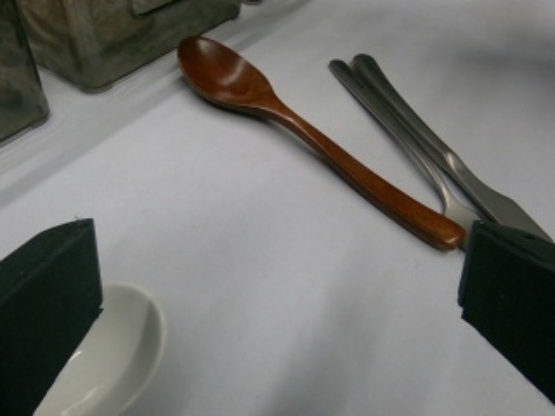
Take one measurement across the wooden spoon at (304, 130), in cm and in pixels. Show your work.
Actual size: about 17.7 cm
Opposite edges: (179, 47), (463, 237)
Apparent size = sqrt((463 - 179)^2 + (237 - 47)^2) = 342 px
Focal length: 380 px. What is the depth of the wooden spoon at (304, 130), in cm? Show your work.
Distance = focal length * actual size / apparent size = 380 * 17.7 / 342 = 19.7 cm
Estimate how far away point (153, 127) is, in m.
0.197
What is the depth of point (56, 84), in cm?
21.1
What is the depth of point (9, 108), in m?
0.171
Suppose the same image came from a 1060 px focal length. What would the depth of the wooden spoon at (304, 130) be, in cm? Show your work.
Distance = focal length * actual size / apparent size = 1060 * 17.7 / 342 = 54.9 cm
